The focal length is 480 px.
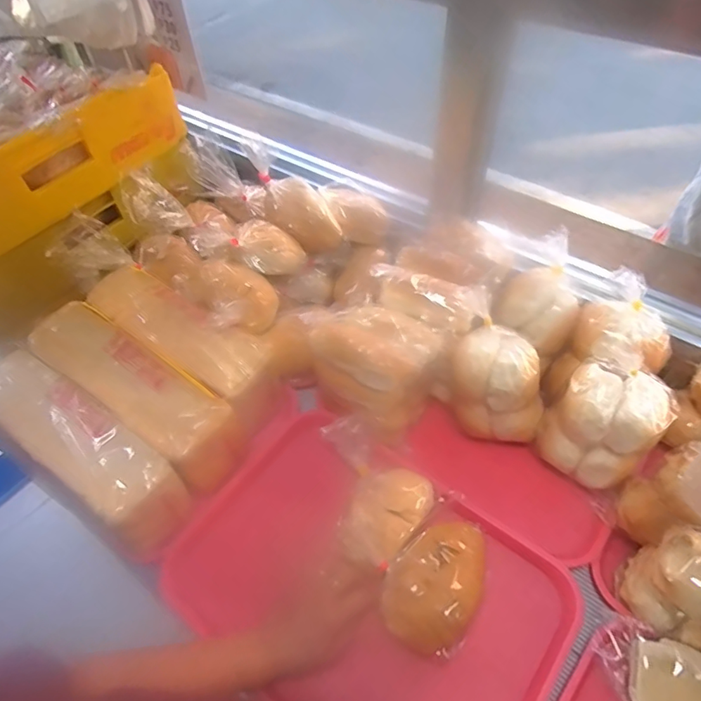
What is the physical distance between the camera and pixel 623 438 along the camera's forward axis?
53.2cm

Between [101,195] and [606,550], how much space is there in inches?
34.40

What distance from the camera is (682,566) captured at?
450mm

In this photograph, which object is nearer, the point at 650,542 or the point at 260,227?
the point at 650,542

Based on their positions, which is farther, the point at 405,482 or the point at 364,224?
the point at 364,224

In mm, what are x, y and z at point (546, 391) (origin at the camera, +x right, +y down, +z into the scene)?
(267, 56, 669)

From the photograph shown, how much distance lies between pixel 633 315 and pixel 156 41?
3.006ft

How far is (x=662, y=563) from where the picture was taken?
0.468 m

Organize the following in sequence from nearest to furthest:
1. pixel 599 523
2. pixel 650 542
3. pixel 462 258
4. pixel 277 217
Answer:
pixel 650 542, pixel 599 523, pixel 462 258, pixel 277 217

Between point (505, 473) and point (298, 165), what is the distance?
1.771ft

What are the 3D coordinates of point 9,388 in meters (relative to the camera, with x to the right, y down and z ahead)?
(-0.430, 0.048, 0.600)

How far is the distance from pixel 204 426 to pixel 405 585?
0.285 metres

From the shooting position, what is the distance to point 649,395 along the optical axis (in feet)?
1.729

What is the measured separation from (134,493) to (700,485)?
1.717 feet

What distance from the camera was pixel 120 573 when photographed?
143.7 centimetres

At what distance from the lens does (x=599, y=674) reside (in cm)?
48.4

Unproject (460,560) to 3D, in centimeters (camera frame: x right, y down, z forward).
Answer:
(11.7, 22.3, 51.2)

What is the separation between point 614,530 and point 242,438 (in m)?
0.460

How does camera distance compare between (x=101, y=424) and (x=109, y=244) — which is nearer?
(x=101, y=424)

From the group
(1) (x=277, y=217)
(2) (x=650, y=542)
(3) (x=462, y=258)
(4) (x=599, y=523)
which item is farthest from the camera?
(1) (x=277, y=217)

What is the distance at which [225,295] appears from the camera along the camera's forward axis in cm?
65.4

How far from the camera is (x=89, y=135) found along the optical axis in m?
0.724

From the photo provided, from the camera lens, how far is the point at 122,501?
0.508m
